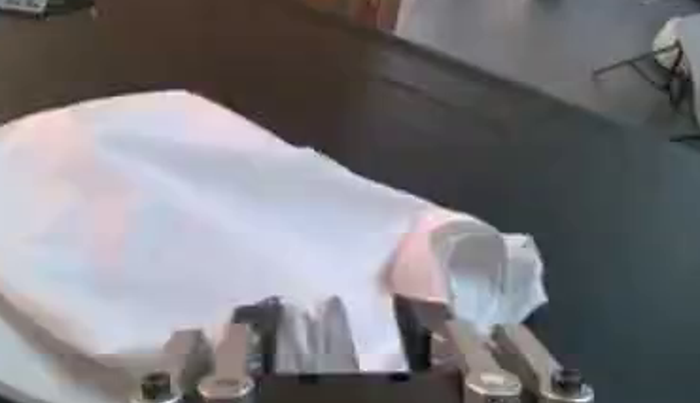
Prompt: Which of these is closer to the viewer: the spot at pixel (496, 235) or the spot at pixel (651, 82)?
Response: The spot at pixel (496, 235).

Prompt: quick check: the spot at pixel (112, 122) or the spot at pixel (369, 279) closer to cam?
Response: The spot at pixel (369, 279).

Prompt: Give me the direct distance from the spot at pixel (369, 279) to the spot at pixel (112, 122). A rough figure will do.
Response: About 19 cm.

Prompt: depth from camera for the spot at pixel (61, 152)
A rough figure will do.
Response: About 35 cm.

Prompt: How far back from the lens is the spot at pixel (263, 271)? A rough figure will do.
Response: About 31 cm.

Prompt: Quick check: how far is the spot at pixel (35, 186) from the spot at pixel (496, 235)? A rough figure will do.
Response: About 25 cm.

